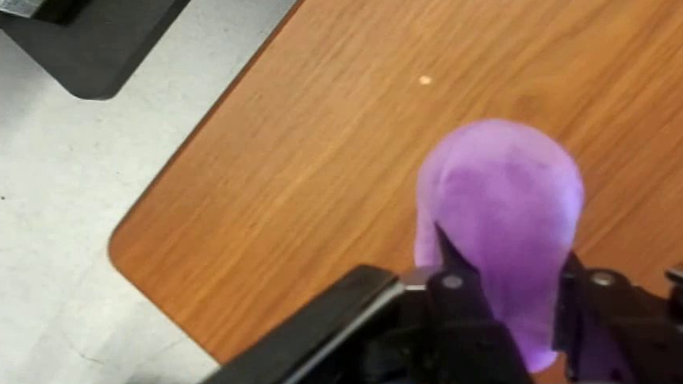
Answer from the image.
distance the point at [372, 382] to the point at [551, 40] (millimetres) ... 236
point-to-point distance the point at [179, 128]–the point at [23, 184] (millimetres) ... 311
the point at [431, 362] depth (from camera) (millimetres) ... 118
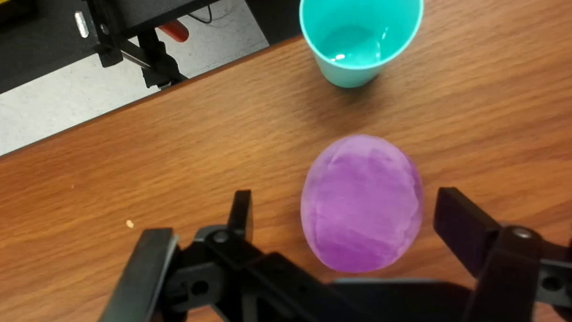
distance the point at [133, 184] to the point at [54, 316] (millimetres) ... 114
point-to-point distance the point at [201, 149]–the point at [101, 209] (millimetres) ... 84
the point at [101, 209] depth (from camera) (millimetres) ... 244
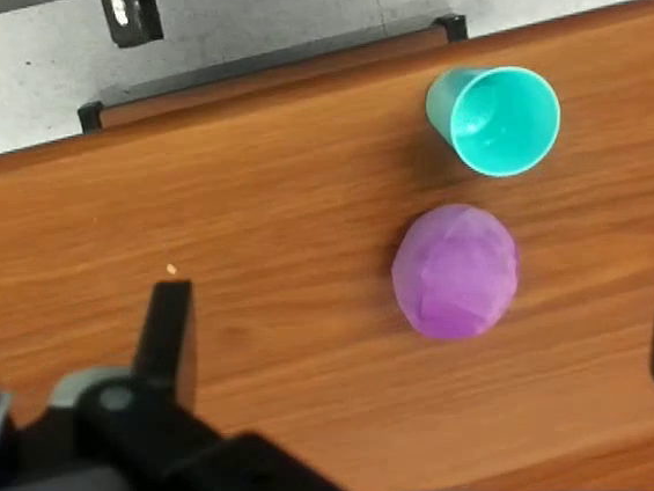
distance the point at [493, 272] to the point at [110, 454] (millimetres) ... 347
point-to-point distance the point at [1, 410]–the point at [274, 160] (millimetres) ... 349
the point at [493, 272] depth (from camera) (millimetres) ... 436
